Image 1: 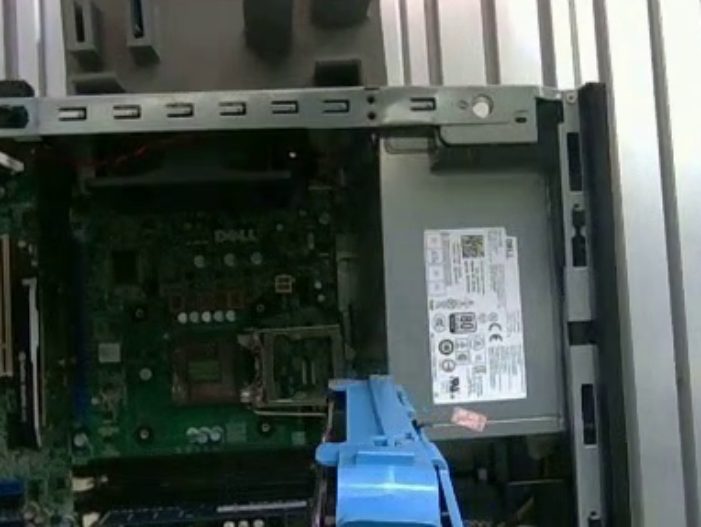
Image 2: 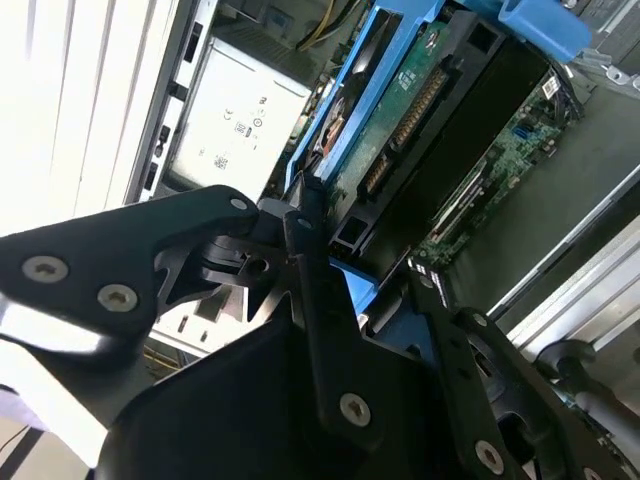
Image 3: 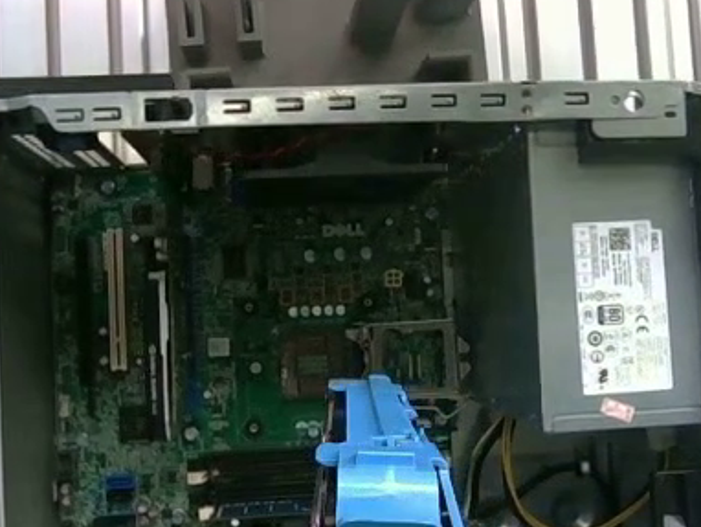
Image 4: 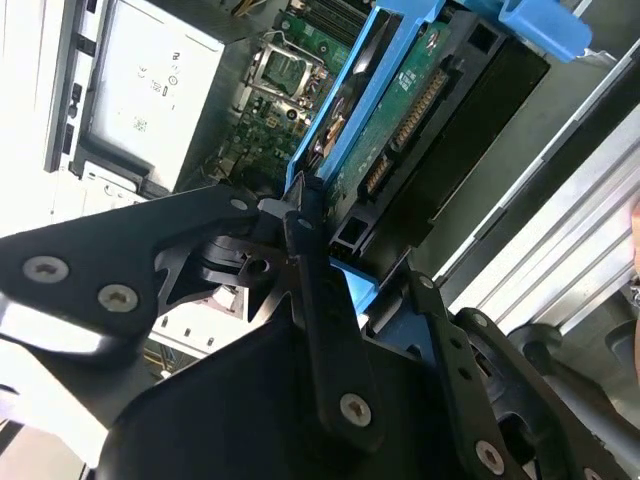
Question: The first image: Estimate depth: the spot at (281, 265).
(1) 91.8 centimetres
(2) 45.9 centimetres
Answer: 2

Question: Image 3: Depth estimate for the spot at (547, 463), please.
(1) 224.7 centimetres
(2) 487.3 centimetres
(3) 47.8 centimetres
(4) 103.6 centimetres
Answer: 3

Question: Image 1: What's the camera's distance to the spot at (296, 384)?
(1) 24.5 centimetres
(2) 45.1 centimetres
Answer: 2

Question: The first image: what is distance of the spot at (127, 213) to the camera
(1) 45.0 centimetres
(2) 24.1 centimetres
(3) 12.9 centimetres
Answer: 1

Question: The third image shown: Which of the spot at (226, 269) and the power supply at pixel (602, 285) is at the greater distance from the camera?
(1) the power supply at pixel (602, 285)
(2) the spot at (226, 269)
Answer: 2

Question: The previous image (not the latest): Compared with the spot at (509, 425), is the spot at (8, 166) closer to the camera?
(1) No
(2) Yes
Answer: 2

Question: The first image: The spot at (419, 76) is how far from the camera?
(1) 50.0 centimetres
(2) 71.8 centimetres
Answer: 1

